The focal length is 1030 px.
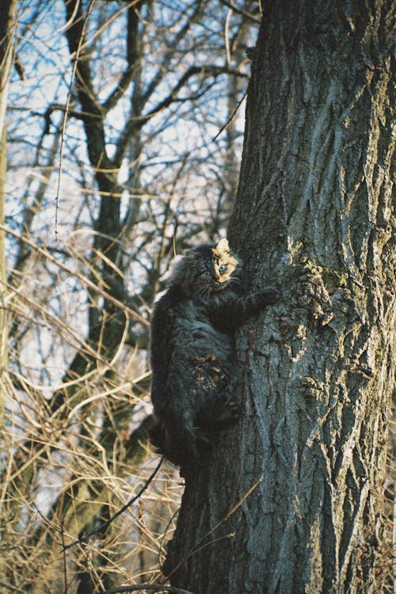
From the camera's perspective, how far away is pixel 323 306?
4527 millimetres

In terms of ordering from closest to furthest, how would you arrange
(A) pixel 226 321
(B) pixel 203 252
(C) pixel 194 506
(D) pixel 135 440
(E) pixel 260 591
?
(E) pixel 260 591
(C) pixel 194 506
(A) pixel 226 321
(B) pixel 203 252
(D) pixel 135 440

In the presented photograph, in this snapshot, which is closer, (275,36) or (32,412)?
(275,36)

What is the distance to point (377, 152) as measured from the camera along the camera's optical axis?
16.5 feet

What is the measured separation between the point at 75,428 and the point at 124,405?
7.35 feet

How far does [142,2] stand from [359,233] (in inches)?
437

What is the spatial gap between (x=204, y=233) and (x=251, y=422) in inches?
512

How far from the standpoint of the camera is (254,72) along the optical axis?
5.92 meters

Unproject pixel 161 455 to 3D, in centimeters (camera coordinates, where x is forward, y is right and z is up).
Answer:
(588, -21, -91)

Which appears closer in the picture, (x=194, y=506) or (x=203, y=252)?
(x=194, y=506)

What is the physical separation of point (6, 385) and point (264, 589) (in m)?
5.26

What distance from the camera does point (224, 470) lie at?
13.9 ft

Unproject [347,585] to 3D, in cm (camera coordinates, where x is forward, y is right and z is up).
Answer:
(371, 54, -104)

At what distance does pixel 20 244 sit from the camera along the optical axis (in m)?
16.7

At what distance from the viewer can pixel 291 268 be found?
15.6ft

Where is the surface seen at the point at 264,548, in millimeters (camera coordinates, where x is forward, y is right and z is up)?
(3736, 243, -915)

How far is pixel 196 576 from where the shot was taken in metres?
3.98

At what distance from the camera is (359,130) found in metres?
5.05

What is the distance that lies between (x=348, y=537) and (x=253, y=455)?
0.51 m

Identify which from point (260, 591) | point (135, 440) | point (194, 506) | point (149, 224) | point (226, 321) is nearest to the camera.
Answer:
point (260, 591)

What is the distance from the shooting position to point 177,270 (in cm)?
705

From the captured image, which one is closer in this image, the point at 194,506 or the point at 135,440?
the point at 194,506

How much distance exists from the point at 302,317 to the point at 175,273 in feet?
8.45
